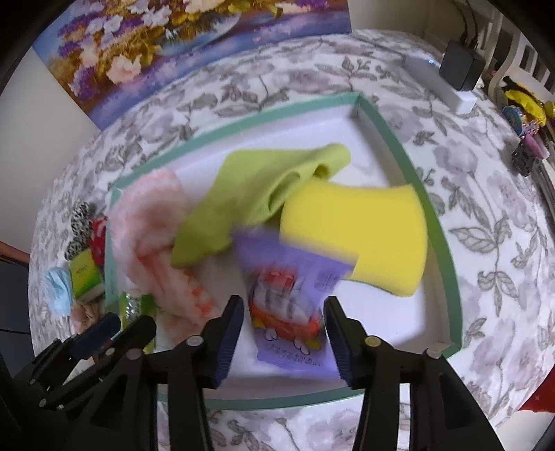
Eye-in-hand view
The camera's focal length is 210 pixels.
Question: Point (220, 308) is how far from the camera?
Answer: Estimated at 16.2 centimeters.

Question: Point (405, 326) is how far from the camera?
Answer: Estimated at 13.2 centimeters.

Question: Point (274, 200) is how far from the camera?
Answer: Estimated at 13.8 centimeters.

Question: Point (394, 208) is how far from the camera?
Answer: Estimated at 12.3 centimeters.

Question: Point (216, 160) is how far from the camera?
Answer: Estimated at 19.9 centimeters.

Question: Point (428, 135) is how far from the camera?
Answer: Estimated at 16.6 centimeters.

